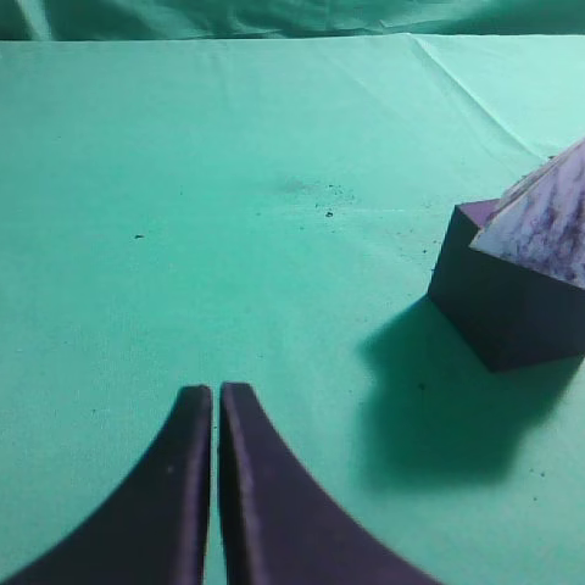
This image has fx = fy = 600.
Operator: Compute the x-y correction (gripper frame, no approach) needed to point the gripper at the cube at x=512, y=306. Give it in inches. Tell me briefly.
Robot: Shift 5.3 in right and 1.6 in down.
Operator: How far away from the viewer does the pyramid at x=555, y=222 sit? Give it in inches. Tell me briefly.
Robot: I'd estimate 9.8 in.
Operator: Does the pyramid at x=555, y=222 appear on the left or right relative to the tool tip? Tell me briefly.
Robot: Hmm, right.
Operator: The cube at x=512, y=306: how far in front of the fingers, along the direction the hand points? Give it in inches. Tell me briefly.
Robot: 5.9 in forward.
